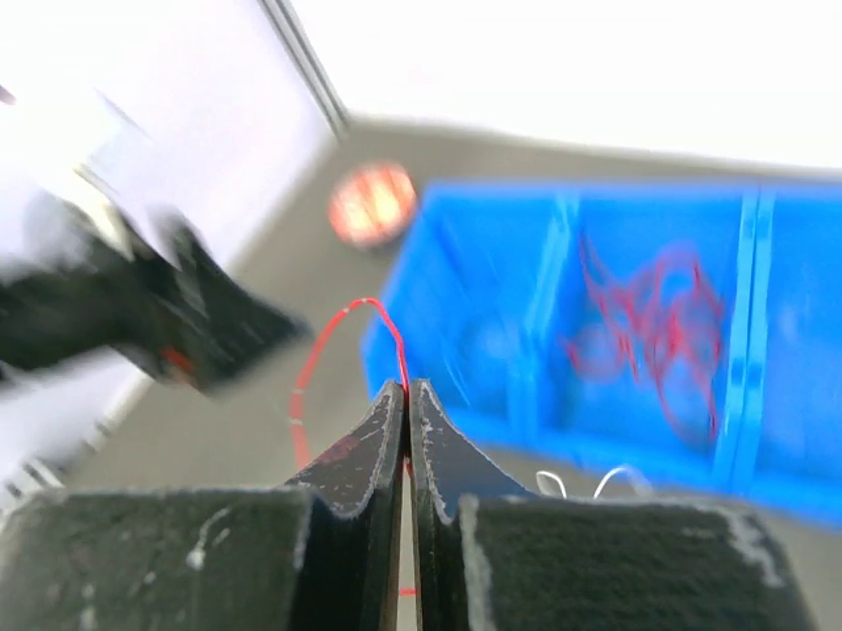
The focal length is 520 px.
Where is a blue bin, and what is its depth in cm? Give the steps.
Pixel: (787, 467)
Edge pixels: (788, 189), (788, 509)
Span in the image = 509 - 189 = 320 px
Actual span ~ 24.9 cm
Depth = focal length * actual span / span in the image = 520 * 24.9 / 320 = 40.5 cm
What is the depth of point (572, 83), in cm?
65.6
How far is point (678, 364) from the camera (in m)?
0.481
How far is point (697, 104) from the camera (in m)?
0.591
